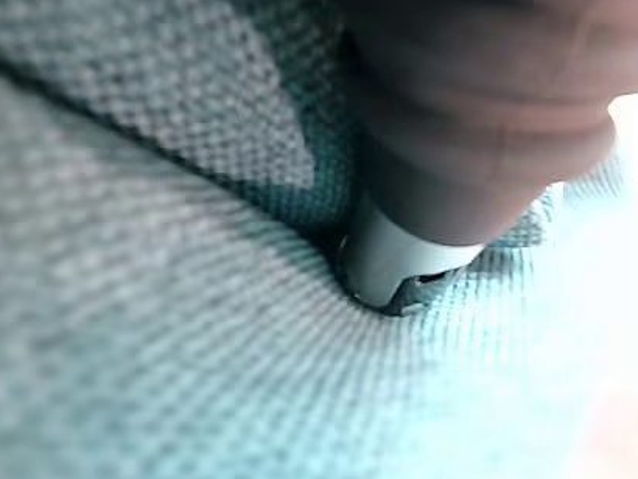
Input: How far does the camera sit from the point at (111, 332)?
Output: Roughly 6.7cm from the viewpoint.
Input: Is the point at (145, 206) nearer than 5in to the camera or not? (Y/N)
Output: Y
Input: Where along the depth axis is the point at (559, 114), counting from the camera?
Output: It's roughly 5.6cm from the lens.
